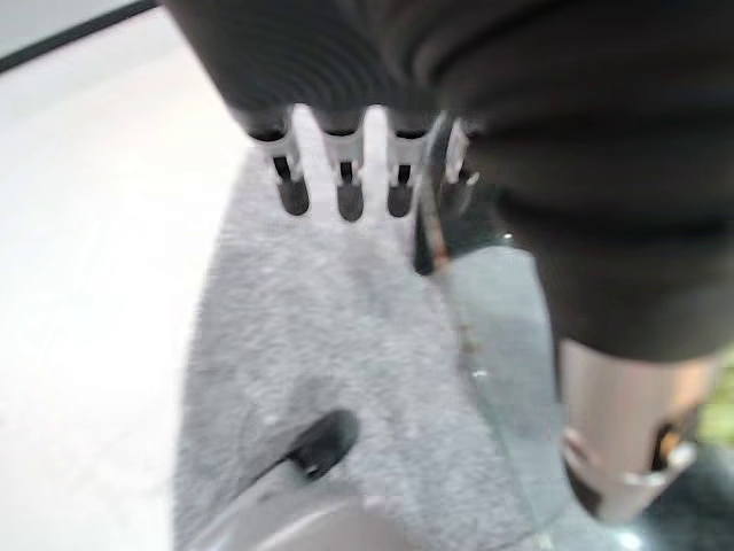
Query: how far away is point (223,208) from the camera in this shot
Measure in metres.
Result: roughly 0.737 metres
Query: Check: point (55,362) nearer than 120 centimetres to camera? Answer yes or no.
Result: yes
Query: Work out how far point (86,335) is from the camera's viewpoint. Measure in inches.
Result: roughly 24.8 inches
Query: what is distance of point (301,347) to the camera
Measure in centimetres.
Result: roughly 64.3 centimetres
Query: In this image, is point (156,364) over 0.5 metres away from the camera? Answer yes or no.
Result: yes
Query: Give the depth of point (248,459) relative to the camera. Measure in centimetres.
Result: roughly 57.2 centimetres
